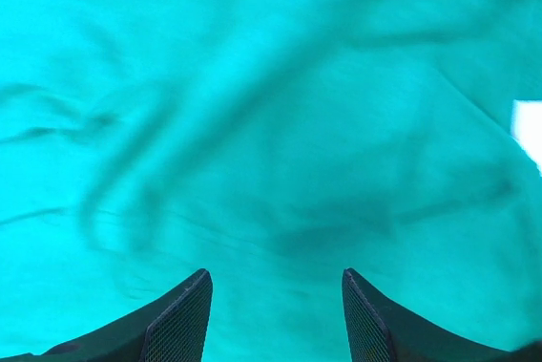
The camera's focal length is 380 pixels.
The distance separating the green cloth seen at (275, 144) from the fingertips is 60 millimeters.
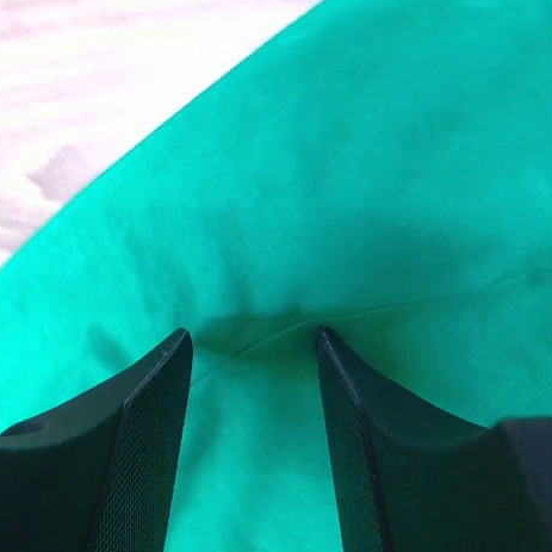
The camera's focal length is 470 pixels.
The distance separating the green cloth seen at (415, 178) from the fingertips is 68 millimeters.
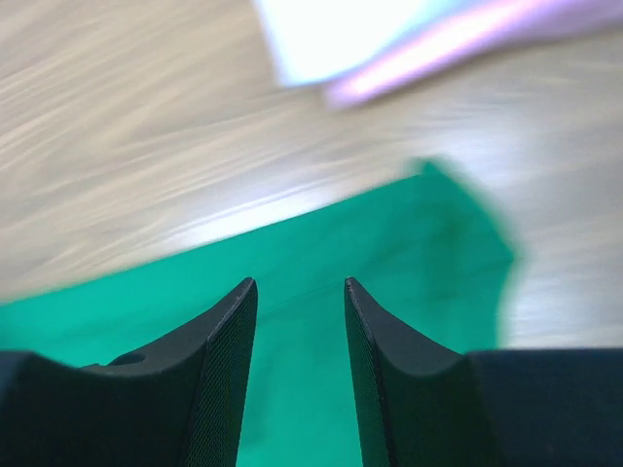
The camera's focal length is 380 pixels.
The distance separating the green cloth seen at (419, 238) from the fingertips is 129 millimeters.
